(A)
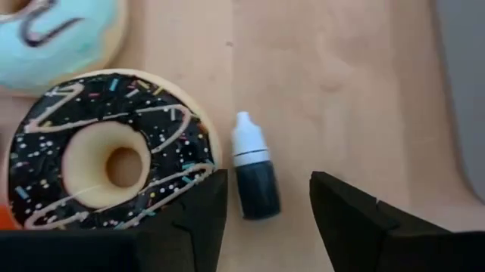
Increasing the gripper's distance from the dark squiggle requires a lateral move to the right.
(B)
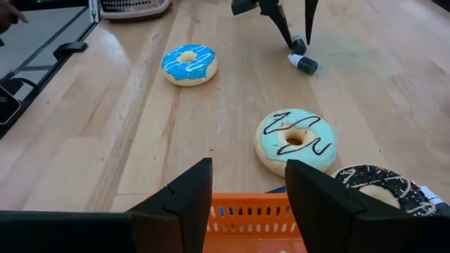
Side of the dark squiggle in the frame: right.
